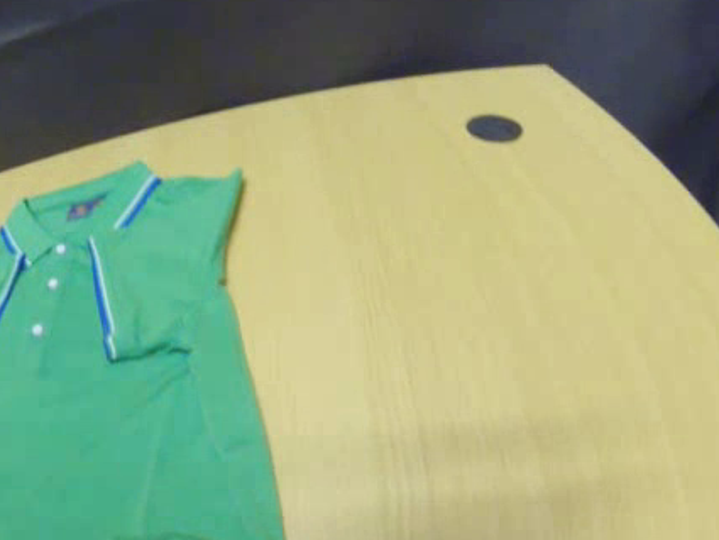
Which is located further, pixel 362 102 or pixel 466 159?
pixel 362 102

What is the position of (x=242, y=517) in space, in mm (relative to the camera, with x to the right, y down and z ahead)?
(-51, 142, 247)

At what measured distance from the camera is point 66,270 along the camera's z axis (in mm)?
409

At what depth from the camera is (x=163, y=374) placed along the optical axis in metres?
0.322

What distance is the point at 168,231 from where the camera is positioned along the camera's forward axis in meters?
0.429

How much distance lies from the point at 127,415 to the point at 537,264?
0.981 ft

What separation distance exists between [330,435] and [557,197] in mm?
288

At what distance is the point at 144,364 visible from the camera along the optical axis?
0.329m

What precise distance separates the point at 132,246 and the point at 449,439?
0.303 m

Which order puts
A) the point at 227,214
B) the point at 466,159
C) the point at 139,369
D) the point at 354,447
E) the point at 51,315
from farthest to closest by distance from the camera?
the point at 466,159 > the point at 227,214 > the point at 51,315 > the point at 139,369 > the point at 354,447

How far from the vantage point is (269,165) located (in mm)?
504

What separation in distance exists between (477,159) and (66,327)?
38.5 cm

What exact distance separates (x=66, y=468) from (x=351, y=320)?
8.13 inches

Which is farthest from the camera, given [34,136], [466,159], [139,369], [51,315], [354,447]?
[34,136]

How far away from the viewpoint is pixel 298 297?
1.209ft

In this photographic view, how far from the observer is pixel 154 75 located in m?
0.544

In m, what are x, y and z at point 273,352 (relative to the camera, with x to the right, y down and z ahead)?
(-0.053, 0.058, 0.333)

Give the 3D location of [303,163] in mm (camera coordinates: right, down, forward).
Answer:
(-47, -111, 499)

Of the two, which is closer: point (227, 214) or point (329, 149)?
point (227, 214)

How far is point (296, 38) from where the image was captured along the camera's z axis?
54.9 centimetres

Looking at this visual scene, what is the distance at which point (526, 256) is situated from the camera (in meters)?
0.382

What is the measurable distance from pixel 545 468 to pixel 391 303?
0.506 ft

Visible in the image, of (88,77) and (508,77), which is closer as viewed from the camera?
(88,77)
